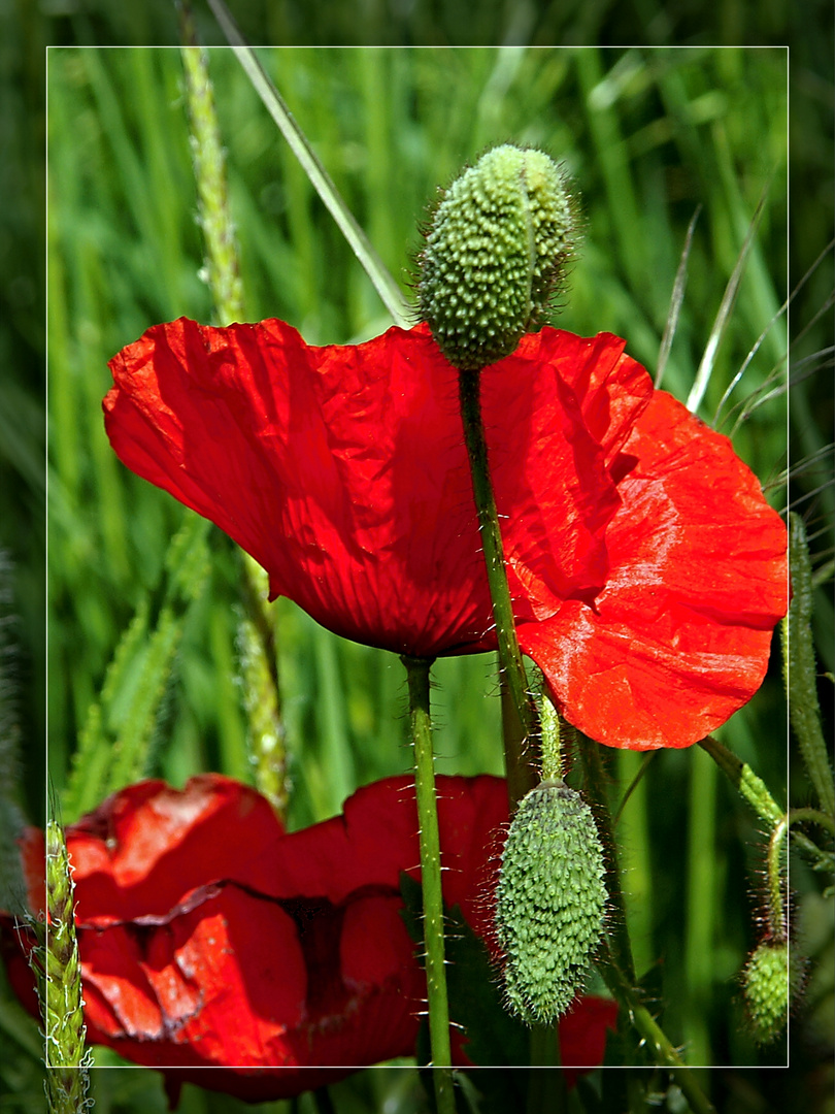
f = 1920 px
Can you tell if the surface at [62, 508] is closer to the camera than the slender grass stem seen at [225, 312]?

no

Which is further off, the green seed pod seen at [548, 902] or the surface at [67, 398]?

the surface at [67, 398]

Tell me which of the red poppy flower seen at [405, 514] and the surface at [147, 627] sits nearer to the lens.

the red poppy flower seen at [405, 514]

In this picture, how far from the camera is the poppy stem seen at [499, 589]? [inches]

7.7 in

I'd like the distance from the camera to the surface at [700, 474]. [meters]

0.220 m

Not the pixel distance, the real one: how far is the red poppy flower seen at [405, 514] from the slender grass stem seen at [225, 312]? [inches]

2.2 in

